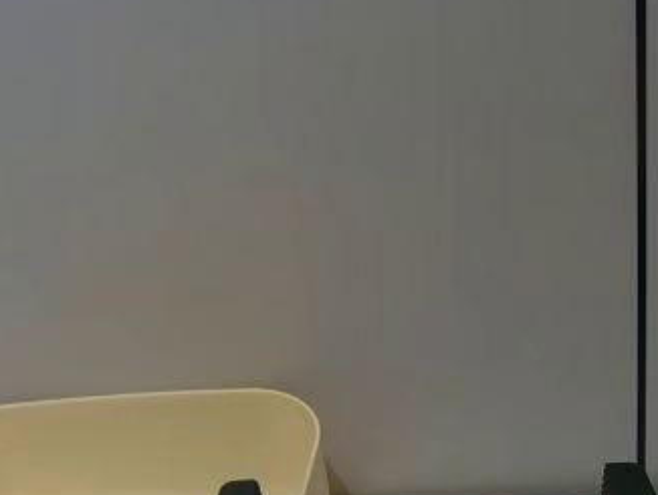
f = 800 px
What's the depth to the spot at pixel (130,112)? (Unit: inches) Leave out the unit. 14.7
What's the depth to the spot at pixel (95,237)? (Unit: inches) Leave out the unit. 16.0
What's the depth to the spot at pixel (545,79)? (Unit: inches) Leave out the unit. 13.2
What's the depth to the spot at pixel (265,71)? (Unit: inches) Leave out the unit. 13.9
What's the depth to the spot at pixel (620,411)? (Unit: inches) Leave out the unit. 15.8
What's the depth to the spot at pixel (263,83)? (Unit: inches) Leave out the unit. 14.0
